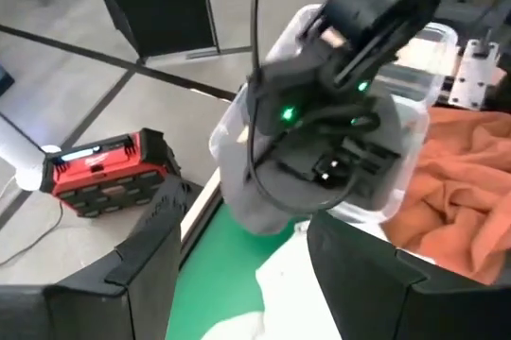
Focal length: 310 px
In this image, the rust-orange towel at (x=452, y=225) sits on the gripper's right.
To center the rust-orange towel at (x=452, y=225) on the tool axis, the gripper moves 30.5 cm right and 14.7 cm down.
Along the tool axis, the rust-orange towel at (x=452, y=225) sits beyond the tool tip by 25.9 cm.
